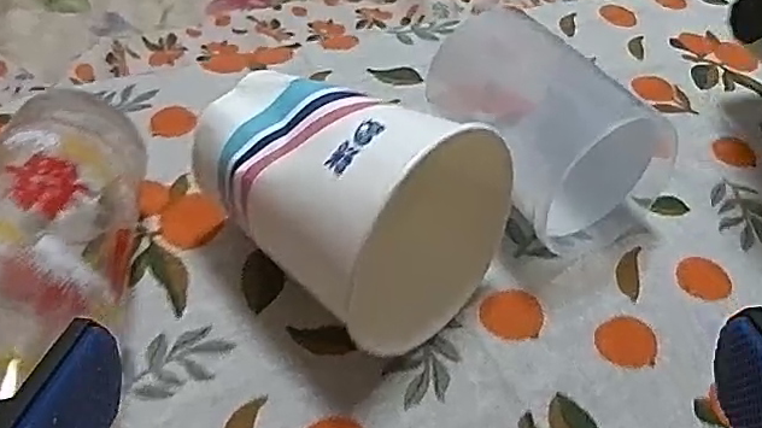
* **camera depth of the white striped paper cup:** 18.2 cm.
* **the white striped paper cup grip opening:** 6.0 cm.
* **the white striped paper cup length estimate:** 9.9 cm.
